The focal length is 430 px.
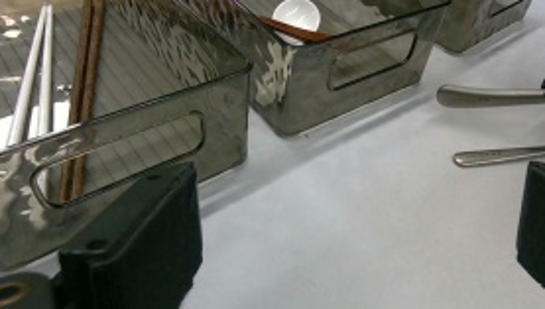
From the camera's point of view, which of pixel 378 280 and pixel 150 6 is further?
pixel 150 6

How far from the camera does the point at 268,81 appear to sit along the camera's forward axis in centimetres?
28.9

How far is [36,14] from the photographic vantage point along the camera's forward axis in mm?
397

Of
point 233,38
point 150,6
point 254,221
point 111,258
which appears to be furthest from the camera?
point 150,6

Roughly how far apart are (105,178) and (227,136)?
7.9 centimetres

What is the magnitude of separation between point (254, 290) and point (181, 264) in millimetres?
148

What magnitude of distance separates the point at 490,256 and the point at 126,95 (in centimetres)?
27.3

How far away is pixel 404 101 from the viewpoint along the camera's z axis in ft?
1.131

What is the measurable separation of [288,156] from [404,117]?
10.5cm

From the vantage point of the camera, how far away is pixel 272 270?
237 mm

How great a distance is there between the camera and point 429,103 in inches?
13.60

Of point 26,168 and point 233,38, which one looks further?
point 233,38

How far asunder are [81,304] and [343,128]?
0.876ft

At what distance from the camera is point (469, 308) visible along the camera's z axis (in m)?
0.223

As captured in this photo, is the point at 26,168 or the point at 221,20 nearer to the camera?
the point at 26,168

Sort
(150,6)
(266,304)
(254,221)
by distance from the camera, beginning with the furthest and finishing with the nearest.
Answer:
(150,6)
(254,221)
(266,304)

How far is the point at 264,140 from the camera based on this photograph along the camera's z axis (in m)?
0.306

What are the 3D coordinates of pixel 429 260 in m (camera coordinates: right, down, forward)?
(0.094, 0.063, 0.244)

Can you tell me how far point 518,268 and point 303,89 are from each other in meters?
0.174

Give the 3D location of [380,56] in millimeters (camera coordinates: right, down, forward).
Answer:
(99, -89, 379)

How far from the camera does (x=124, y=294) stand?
0.068m

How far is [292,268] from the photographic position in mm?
238

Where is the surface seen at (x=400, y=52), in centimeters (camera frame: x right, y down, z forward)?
(11.5, -9.2, 37.1)
